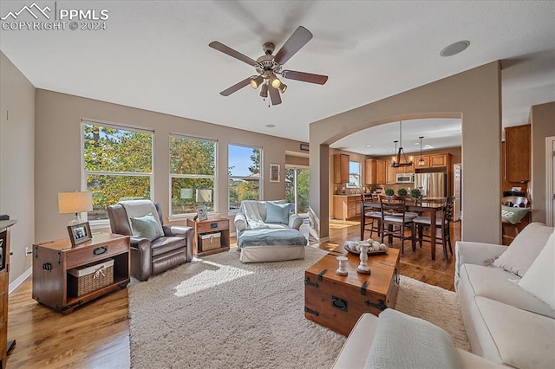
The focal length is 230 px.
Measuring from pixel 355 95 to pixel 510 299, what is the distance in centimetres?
288

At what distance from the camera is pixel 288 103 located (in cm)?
376

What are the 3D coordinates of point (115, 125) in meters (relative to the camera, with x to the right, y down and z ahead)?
(-2.70, -0.99, 3.75)

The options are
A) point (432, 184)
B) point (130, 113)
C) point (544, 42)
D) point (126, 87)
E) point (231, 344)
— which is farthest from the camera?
point (432, 184)

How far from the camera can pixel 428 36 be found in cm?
205

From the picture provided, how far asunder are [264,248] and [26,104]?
3.59m

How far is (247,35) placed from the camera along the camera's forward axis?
208 cm

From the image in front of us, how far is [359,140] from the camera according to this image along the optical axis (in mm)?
6496

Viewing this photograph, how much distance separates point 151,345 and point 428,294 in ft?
8.73

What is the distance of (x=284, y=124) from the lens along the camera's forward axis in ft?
16.4

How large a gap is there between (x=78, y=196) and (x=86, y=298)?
41.2 inches

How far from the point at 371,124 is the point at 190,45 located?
2.96 meters

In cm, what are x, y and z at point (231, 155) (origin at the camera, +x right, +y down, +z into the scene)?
(-107, -68, 528)

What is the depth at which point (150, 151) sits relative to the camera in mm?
4137

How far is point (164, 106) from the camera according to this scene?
3.85 meters

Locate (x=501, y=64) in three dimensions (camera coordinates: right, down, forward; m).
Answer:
(2.49, -1.34, 2.51)

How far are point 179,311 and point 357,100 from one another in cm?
365

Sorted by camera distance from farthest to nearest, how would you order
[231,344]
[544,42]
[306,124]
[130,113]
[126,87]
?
[306,124] → [130,113] → [126,87] → [544,42] → [231,344]

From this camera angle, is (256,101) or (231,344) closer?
(231,344)

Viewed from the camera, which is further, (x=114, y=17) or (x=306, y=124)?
(x=306, y=124)

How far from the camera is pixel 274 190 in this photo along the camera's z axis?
608 cm

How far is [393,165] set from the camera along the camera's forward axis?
20.3ft

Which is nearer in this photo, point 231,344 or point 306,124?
point 231,344
